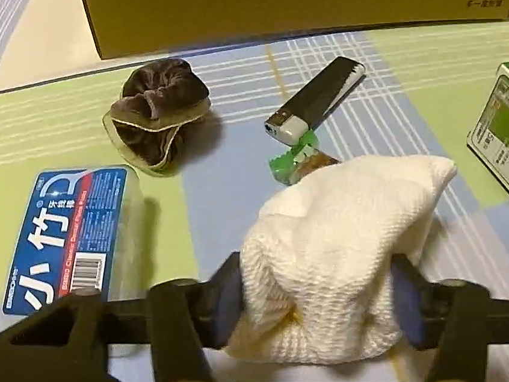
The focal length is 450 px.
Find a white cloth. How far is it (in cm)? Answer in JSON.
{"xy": [343, 229], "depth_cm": 13.1}
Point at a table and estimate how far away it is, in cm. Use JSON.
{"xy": [452, 61], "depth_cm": 31.5}
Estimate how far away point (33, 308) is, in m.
0.141
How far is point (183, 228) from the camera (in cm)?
20.9
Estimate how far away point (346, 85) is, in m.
0.277
